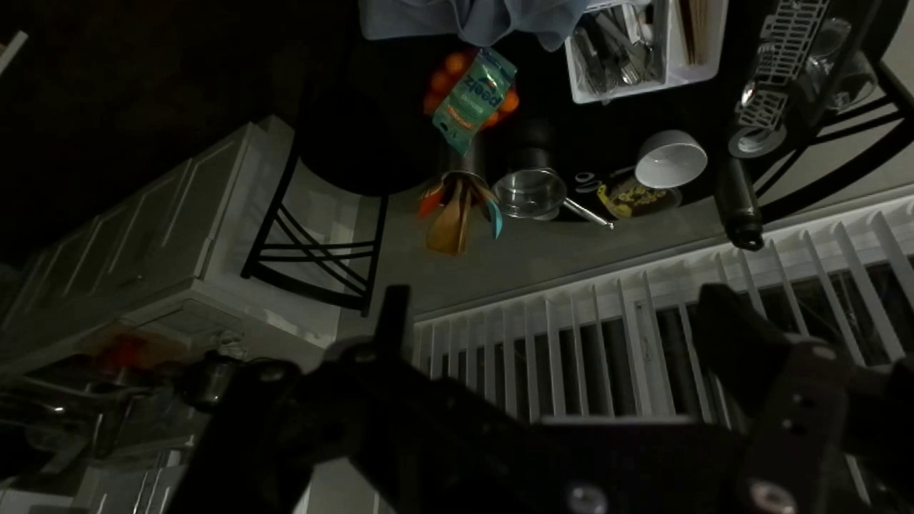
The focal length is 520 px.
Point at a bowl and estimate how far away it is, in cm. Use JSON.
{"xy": [670, 158], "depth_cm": 130.1}
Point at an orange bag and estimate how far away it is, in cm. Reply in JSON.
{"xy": [471, 100], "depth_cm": 119.1}
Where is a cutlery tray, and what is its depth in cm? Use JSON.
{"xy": [668, 68], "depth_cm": 106.0}
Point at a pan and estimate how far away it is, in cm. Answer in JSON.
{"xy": [530, 192], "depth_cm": 148.1}
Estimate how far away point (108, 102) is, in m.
2.245
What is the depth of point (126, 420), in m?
2.951
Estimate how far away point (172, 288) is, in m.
1.876
